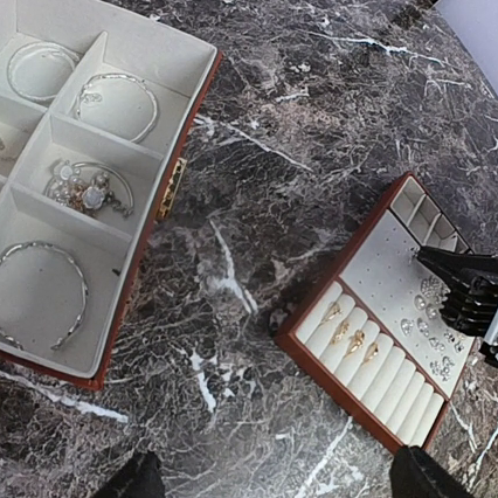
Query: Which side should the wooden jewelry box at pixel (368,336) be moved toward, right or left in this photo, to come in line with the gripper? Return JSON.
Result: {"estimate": "left"}
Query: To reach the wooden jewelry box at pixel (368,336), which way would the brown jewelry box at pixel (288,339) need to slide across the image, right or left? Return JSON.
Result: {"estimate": "right"}
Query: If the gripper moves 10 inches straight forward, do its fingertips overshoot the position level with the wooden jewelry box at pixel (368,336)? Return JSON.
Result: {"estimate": true}
